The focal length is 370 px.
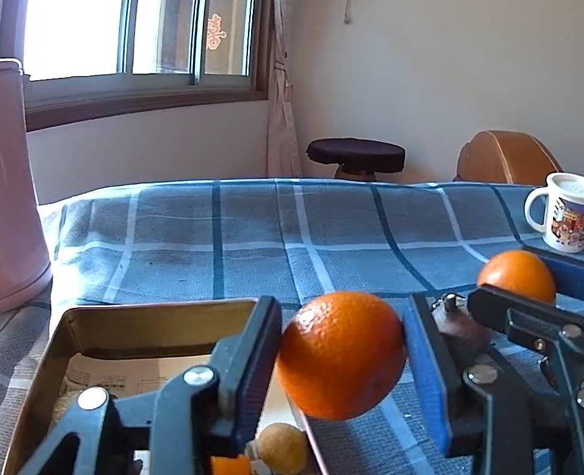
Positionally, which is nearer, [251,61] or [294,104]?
[251,61]

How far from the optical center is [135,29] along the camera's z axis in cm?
124.2

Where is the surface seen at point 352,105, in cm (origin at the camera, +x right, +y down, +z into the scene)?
(41.3, -93.2, 247.8)

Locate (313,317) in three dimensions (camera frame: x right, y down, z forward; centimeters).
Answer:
(0.6, 2.5, 11.5)

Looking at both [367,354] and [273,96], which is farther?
[273,96]

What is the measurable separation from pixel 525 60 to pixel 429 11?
2.456 ft

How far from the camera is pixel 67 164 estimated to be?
106.6cm

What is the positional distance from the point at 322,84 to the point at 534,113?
60.58 inches

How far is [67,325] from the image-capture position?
0.22 m

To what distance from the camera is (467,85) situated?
2.14m

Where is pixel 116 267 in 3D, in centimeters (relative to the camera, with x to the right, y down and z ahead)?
(-18.5, 3.3, 35.7)

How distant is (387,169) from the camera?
2.08m

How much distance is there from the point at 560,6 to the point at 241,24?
2219mm

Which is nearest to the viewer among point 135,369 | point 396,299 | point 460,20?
point 135,369

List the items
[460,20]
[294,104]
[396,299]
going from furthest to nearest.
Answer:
[294,104]
[460,20]
[396,299]

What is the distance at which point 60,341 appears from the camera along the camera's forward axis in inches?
8.07

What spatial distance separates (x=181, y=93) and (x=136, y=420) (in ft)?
5.66

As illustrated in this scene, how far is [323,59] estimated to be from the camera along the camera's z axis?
2.42 metres

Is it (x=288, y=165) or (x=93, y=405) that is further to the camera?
(x=288, y=165)

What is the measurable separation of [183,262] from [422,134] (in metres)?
2.36

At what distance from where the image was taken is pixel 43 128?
939 mm

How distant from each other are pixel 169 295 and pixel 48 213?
240 millimetres

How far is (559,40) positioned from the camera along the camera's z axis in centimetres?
175.1
